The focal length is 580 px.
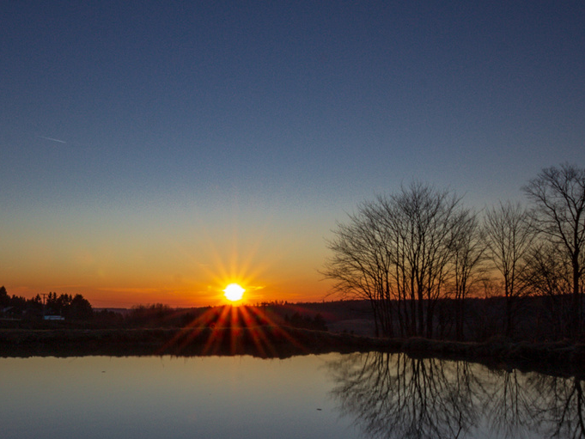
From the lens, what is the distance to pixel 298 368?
16.0 m

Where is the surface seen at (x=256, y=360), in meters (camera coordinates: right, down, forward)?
(-1.23, 4.60, 18.36)

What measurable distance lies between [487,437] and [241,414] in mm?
3280

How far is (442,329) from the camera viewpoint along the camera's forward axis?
93.0ft

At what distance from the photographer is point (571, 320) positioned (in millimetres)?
24054

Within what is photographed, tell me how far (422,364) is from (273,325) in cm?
1243

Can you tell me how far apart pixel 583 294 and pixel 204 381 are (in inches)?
671

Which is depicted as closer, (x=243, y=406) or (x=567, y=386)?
(x=243, y=406)

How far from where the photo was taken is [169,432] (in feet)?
23.1

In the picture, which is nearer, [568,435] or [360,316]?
[568,435]

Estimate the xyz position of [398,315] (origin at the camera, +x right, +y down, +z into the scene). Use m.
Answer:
(4.70, 4.80, 28.91)

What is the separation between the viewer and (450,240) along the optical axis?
28.8 metres

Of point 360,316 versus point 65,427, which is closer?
point 65,427

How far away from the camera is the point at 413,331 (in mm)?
28555

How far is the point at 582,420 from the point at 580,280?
15.9 metres

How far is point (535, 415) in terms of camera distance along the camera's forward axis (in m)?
9.81

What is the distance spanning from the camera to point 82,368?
45.5 feet

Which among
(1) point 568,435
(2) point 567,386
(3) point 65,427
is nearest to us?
(3) point 65,427

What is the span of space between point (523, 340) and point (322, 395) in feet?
42.9

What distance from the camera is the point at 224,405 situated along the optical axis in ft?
30.3

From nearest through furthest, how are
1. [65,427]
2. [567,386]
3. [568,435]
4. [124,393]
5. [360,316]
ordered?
1. [65,427]
2. [568,435]
3. [124,393]
4. [567,386]
5. [360,316]

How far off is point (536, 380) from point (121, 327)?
2044cm

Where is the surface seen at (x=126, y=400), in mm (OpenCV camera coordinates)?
(-2804, 3101, 9193)
